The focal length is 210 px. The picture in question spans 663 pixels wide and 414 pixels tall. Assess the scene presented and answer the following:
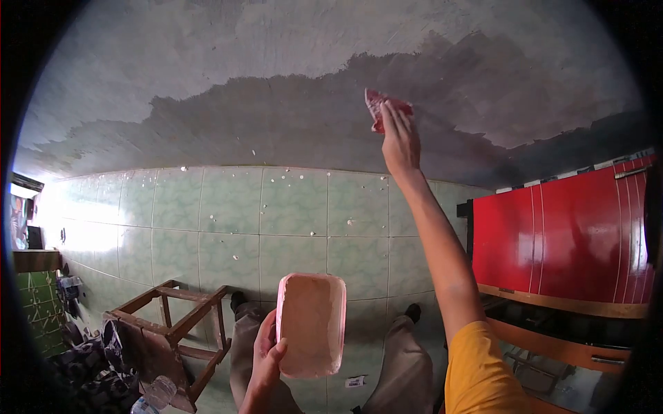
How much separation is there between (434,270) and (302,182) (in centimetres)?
71.7

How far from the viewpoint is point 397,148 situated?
0.383 metres

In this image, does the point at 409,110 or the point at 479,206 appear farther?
the point at 479,206

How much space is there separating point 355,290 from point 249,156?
746 mm

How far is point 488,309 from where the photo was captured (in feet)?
2.920

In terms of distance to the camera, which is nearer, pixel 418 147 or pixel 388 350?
pixel 418 147

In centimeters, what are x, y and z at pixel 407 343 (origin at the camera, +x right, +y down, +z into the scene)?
(26.2, 47.3, 64.3)

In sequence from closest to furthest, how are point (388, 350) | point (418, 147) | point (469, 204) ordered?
point (418, 147)
point (388, 350)
point (469, 204)

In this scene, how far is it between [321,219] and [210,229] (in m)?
0.508

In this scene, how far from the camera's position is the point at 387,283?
3.142 feet

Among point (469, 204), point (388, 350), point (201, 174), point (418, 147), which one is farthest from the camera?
point (469, 204)

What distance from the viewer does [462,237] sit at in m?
1.075

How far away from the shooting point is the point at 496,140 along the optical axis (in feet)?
1.709

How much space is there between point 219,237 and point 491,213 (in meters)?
1.226

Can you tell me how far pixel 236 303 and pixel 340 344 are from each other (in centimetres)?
66.5

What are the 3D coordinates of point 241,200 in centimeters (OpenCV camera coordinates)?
(-41.5, -6.4, 86.8)

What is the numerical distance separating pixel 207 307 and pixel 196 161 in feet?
2.060

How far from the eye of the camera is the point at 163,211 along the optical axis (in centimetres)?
77.4

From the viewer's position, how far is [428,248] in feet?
1.119

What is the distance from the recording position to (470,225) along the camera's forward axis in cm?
93.9

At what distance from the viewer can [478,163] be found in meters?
0.795

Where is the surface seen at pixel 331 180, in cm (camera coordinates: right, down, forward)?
(-1.7, -15.4, 95.7)

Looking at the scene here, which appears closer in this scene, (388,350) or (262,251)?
(388,350)
